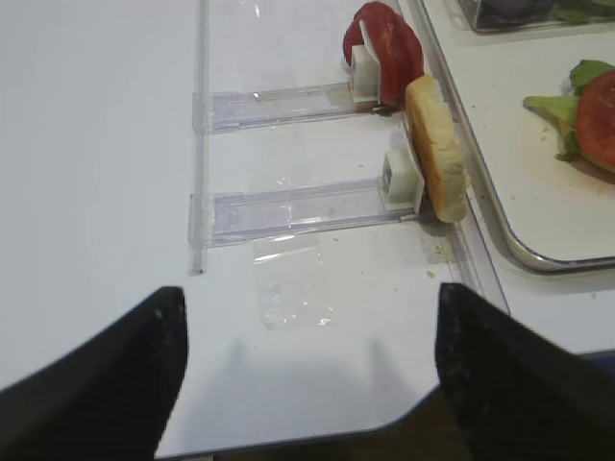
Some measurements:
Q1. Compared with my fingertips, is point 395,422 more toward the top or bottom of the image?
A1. Bottom.

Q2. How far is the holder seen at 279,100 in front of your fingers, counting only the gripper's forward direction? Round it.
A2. 9 inches.

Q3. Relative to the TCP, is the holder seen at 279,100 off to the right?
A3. Nope.

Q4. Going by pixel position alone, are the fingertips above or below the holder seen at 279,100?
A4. Below.

